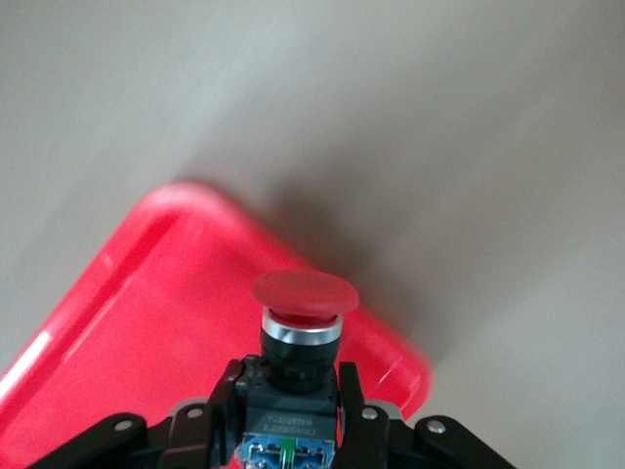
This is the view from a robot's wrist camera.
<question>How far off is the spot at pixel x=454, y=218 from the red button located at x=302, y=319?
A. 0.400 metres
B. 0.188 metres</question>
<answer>B</answer>
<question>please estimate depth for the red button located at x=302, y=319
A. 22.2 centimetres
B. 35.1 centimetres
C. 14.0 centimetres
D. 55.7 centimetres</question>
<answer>C</answer>
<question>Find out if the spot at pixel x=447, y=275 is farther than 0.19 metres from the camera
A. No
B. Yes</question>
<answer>B</answer>
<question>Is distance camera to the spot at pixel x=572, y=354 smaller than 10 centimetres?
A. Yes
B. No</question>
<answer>B</answer>
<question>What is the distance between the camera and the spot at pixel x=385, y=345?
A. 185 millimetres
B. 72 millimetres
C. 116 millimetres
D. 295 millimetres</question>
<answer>D</answer>
